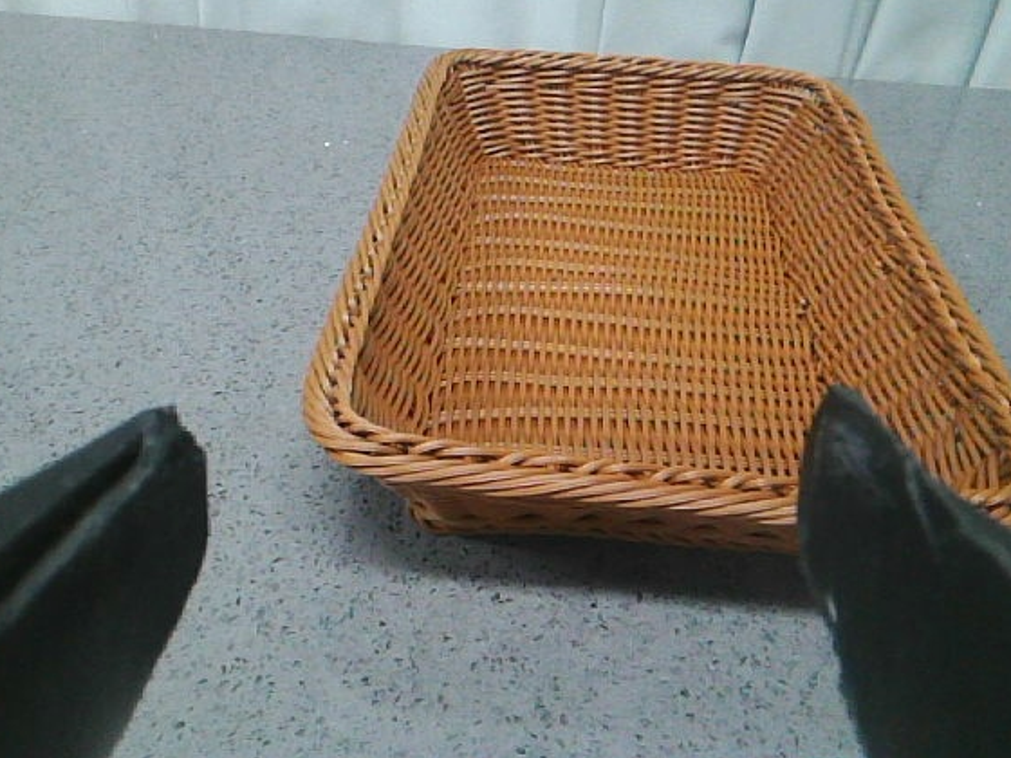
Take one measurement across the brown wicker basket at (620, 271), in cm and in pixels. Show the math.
Real span ≈ 24.2 cm
Edge pixels: (343, 283), (975, 318)
Span in pixels = √((975 - 343)² + (318 - 283)²) = 633 px
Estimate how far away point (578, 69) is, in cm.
52.7
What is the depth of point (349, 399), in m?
0.279
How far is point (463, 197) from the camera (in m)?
0.480
